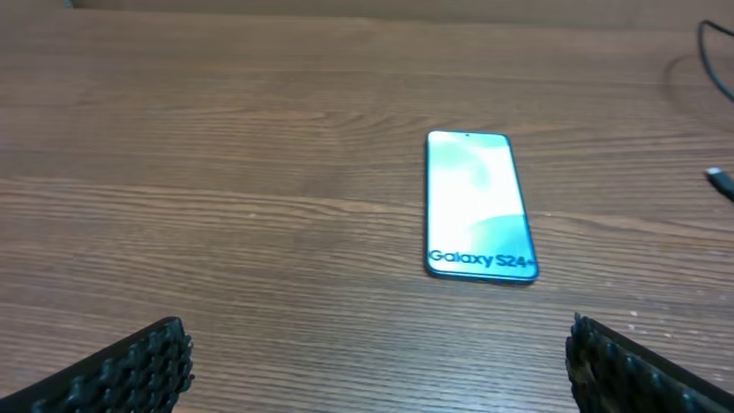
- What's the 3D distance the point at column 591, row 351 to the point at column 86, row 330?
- approx 10.7in
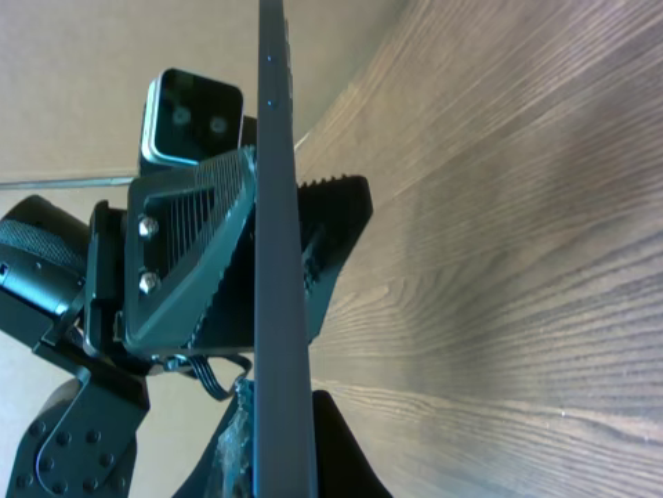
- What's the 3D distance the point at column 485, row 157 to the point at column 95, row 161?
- approx 25.9in
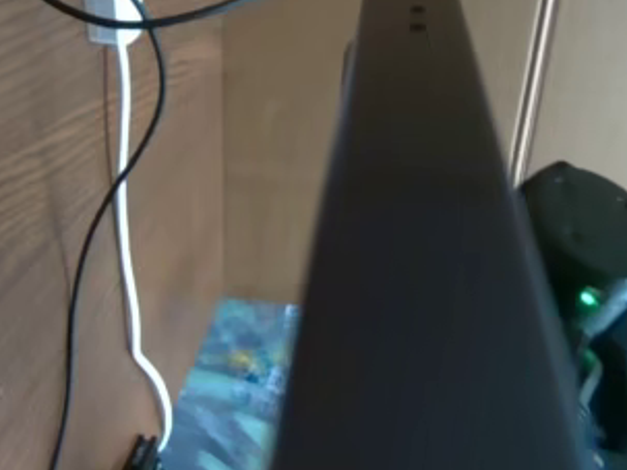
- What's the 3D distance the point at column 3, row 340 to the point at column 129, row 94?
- approx 10.3in
